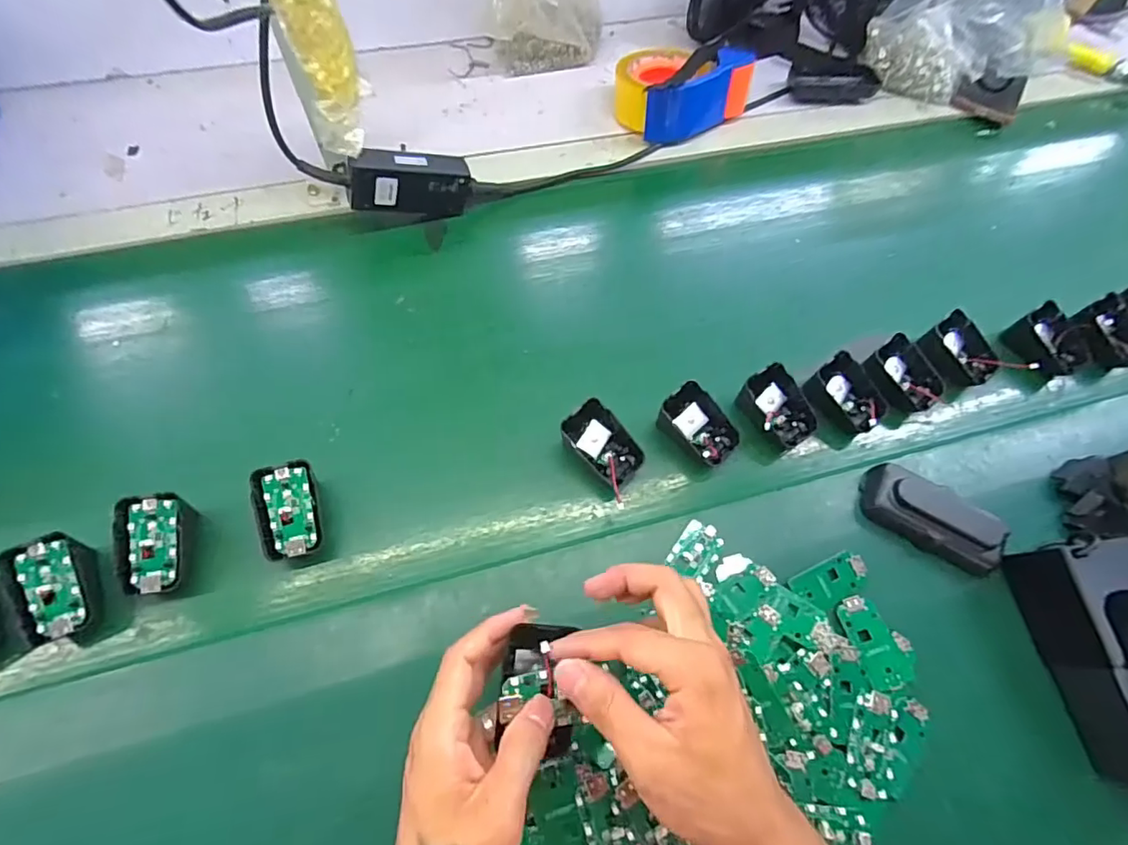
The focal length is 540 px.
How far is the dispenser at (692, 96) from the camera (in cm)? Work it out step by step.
Edges: (614, 97), (749, 91)
Real span: about 16.0 cm
Span in pixels = sqrt((749 - 614)^2 + (97 - 91)^2) = 135 px
Distance = focal length * real span / span in pixels = 540 * 16.0 / 135 = 64.0 cm
